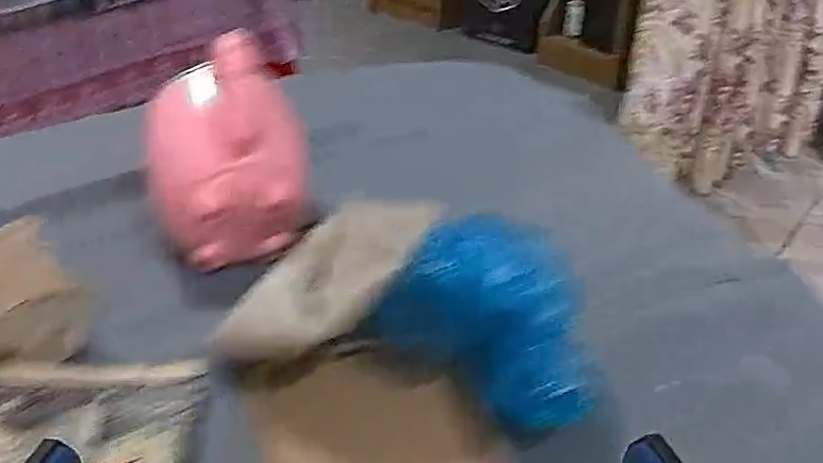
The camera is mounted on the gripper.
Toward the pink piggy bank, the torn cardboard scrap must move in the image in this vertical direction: up.
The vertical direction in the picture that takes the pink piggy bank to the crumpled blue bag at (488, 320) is down.
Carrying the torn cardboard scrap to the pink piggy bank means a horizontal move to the right in the frame.
